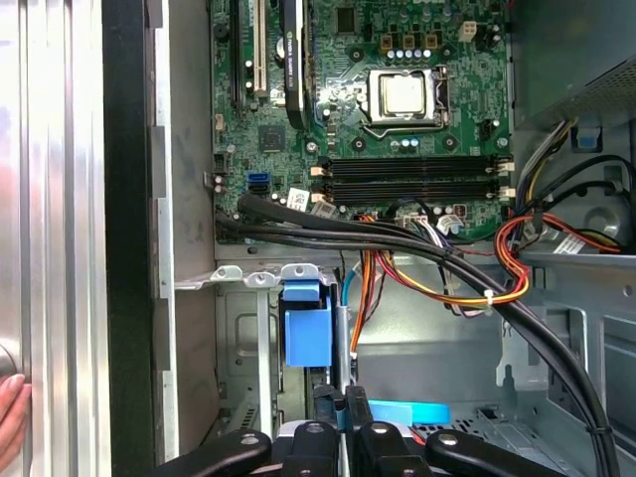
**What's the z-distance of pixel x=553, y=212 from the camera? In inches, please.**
Pixel x=553, y=212 sits about 13.0 inches away.

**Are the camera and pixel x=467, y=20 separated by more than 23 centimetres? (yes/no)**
Yes

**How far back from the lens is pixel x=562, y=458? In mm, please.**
Looks like 265 millimetres.

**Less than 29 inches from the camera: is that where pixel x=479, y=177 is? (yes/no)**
Yes

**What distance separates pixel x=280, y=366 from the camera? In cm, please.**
18.7 centimetres.

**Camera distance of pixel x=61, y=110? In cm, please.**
Maybe 34.1 centimetres.

